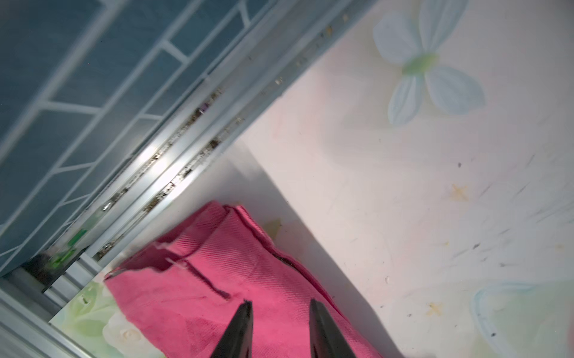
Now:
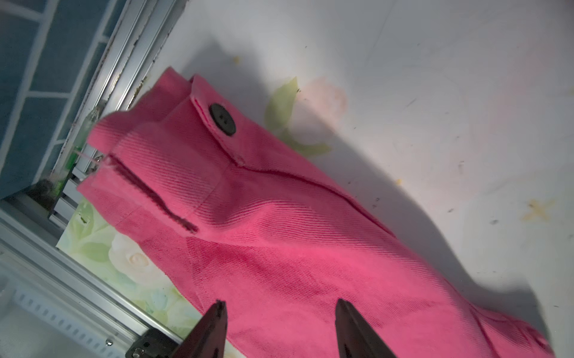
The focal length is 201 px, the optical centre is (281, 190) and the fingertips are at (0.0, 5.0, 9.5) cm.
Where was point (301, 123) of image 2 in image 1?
[282, 244]
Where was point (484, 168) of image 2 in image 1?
[401, 281]
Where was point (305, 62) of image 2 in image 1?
[287, 209]
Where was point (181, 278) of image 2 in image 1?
[176, 353]
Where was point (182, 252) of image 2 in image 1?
[181, 332]
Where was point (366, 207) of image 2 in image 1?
[329, 295]
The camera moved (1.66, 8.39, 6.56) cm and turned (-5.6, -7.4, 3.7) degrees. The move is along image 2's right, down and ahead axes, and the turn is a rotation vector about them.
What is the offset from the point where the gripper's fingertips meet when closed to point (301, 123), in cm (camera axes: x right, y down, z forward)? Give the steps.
Same point in image 1: (282, 244)
Lens distortion: small, but non-square pixels can throw off triangulation
Depth ~ 16.0 cm
Right of the camera ~ 1.7 cm
Down from the camera ~ -5.0 cm
Offset = (right, down, depth) - fingertips = (1.7, -5.0, 16.0) - (0.0, 5.0, 9.5) = (1.7, -10.0, 6.5) cm
Is that point where the fingertips would close? no
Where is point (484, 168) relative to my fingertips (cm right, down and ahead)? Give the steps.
Same point in image 1: (401, 281)
Lens distortion: small, but non-square pixels can throw off triangulation
Depth ~ 15.8 cm
Right of the camera = (x - centre x) * depth / focal length = (484 - 281) * 15.8 / 201 = 16.0 cm
Down from the camera = (y - centre y) * depth / focal length = (168 - 190) * 15.8 / 201 = -1.7 cm
Offset = (right, down, depth) - fingertips = (16.0, -1.7, 15.8) - (0.0, 5.0, 9.5) = (16.0, -6.7, 6.3) cm
Is that point where the fingertips would close? no
